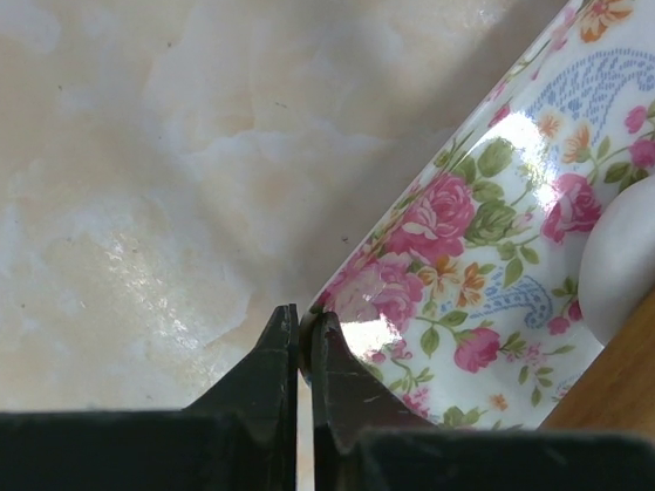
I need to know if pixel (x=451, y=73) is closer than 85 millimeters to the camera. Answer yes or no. no
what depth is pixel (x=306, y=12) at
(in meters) roughly 0.134 meters
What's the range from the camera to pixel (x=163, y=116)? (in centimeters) roughly 13.9 centimeters
